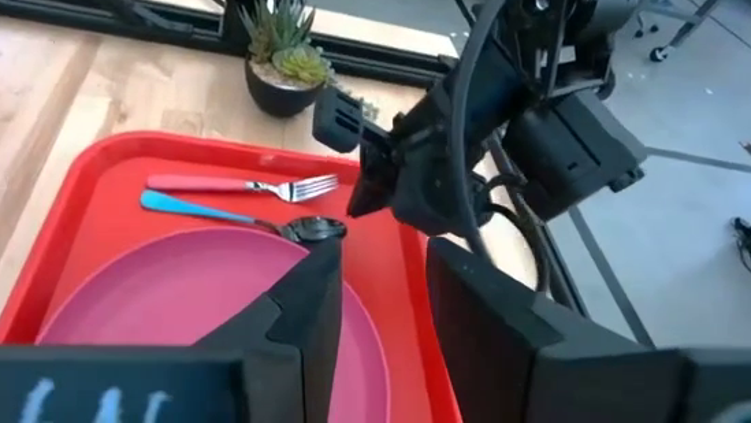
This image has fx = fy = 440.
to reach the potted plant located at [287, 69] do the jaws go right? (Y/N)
N
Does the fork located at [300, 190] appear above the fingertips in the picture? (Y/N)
Y
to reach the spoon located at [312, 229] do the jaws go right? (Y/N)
N
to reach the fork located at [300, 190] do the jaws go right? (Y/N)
N
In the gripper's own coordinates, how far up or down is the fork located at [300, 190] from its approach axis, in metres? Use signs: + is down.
0.123
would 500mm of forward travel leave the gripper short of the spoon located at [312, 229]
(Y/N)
N
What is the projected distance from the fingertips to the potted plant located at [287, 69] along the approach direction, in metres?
0.427
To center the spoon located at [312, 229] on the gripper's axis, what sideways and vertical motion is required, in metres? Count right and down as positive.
[-0.038, 0.141]
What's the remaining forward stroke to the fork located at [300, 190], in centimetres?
34.4
